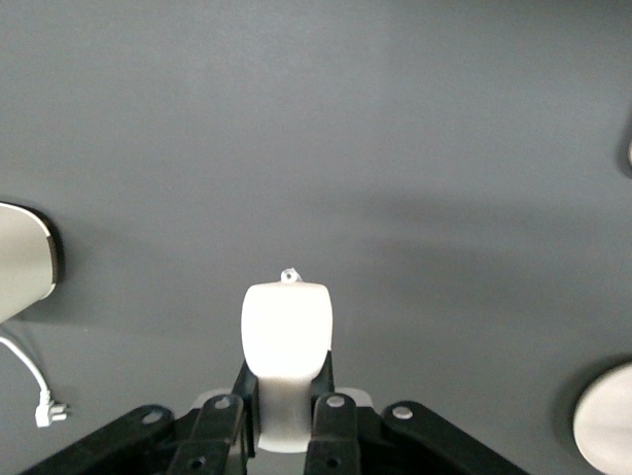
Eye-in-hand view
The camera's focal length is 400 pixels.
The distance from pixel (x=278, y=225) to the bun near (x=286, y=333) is 36.4cm.
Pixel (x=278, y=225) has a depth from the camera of 50.6cm.
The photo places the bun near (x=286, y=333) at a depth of 14.7cm.
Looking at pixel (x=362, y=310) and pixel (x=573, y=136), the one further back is pixel (x=362, y=310).
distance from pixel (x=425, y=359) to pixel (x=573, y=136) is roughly 33.1cm
